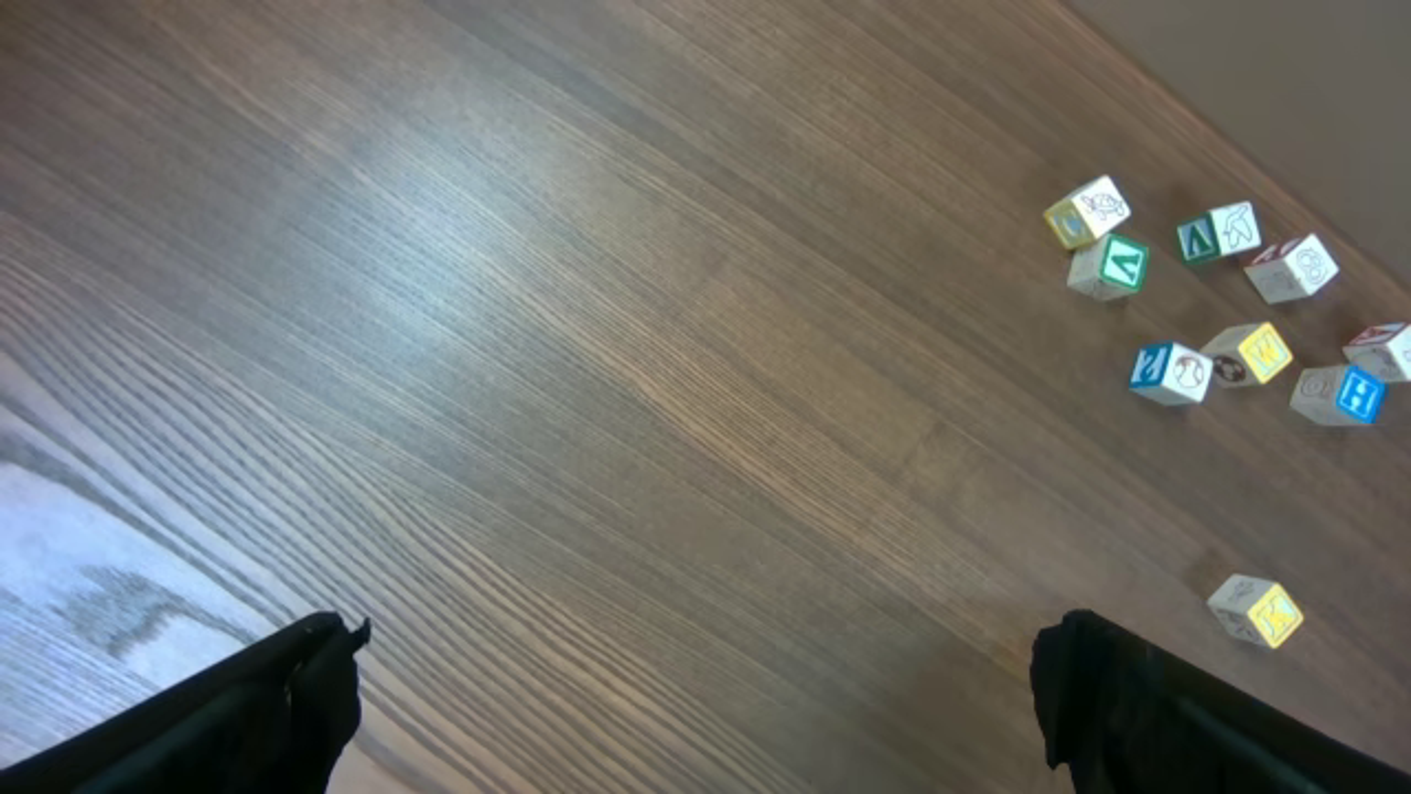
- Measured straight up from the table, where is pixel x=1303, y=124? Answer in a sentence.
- Its height is 2.2 centimetres.
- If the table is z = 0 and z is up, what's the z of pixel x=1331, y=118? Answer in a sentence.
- It's 3.0 centimetres up.
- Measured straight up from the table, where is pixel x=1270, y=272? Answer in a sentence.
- It's 1.6 centimetres up.
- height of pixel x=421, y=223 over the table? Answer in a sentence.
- Its height is 0.0 centimetres.
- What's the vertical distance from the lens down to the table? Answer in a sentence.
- It's 42.2 centimetres up.
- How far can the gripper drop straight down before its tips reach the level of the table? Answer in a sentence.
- The tips are 32.5 centimetres up.
